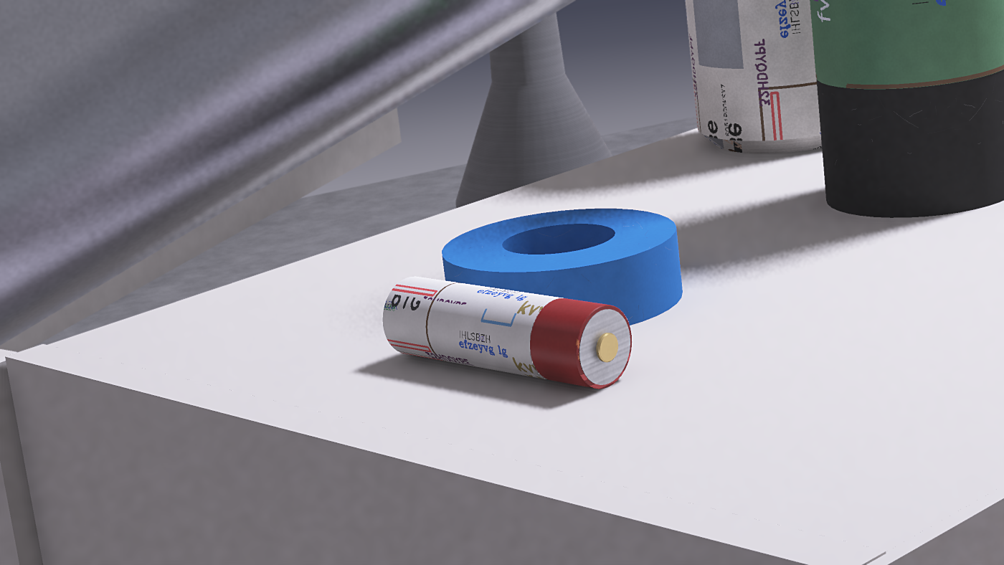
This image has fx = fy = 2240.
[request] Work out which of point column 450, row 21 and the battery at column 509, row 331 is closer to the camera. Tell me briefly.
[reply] Looks like point column 450, row 21.
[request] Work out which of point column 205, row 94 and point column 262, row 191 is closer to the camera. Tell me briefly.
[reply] Looks like point column 205, row 94.
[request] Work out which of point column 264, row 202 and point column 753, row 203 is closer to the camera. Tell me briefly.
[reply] Looks like point column 753, row 203.
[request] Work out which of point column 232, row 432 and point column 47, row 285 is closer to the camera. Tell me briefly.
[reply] Looks like point column 47, row 285.
